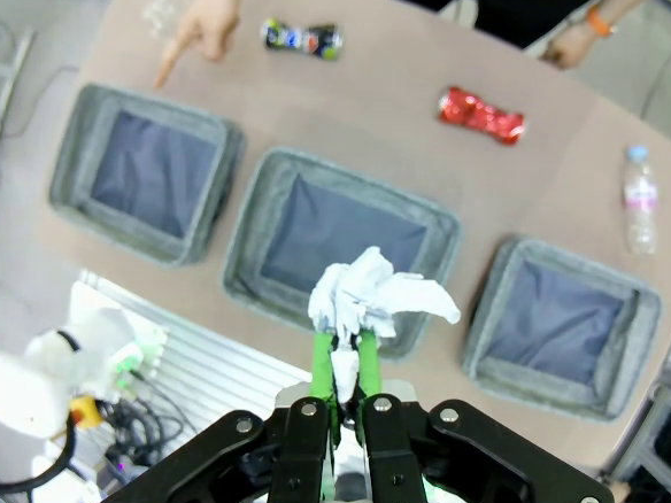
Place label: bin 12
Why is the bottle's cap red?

It isn't red; the cap is blue.

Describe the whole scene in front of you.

My gripper, with bright green fingers, is holding a crumpled white wad over a light brown table with three grey fabric bins in a row. Beyond the bins are two crushed cans and a clear bottle, and a person's hand points toward the left bin. Part of a white machine and some cables are at the lower left.

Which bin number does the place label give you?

The label gives bin 12.

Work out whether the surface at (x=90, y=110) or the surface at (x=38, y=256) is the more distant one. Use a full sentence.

From the camera's viewpoint, the farther of the surface at (x=90, y=110) and the surface at (x=38, y=256) is the surface at (x=38, y=256).

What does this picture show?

It shows a gripper holding crumpled white tissue or paper above a table with fabric-lined bins, crushed cans and a plastic bottle.

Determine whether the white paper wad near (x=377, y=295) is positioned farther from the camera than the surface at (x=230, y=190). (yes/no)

No.

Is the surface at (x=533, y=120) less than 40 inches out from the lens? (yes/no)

Yes.

